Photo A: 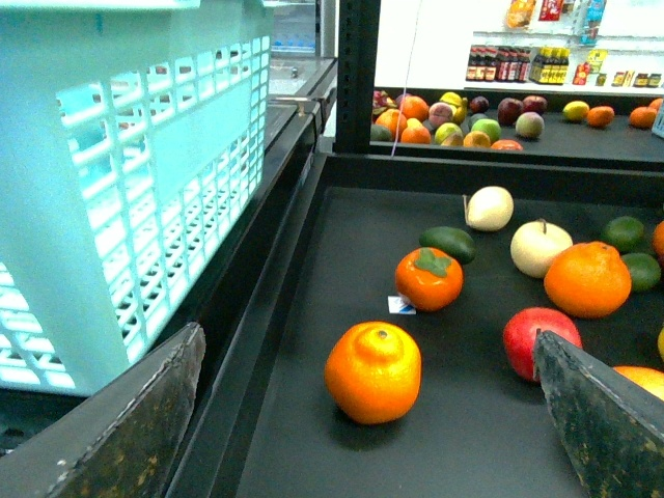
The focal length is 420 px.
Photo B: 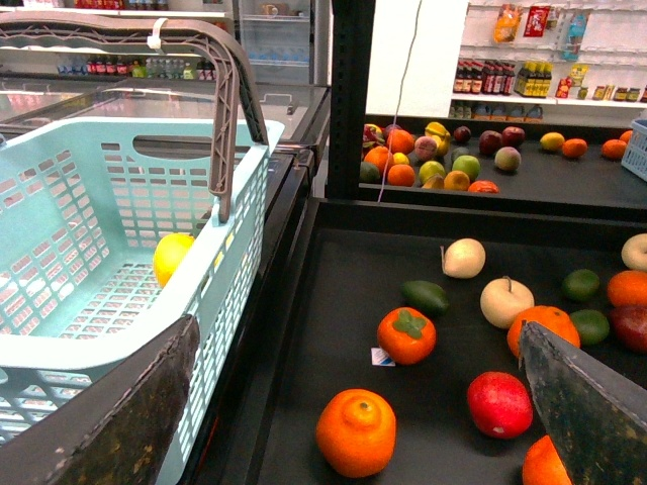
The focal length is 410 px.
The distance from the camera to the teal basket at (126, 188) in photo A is 21.3 cm.
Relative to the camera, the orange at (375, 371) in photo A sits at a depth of 40.6 cm.
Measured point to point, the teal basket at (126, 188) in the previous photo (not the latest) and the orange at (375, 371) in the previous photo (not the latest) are 28.7 cm apart.
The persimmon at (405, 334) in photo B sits 58.9 cm from the camera.
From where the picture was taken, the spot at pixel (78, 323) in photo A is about 19.7 cm away.
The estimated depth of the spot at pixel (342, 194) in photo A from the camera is 87.6 cm.
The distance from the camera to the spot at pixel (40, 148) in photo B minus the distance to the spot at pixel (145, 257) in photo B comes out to -11.8 cm.
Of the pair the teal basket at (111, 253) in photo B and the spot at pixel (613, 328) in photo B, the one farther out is the spot at pixel (613, 328) in photo B.
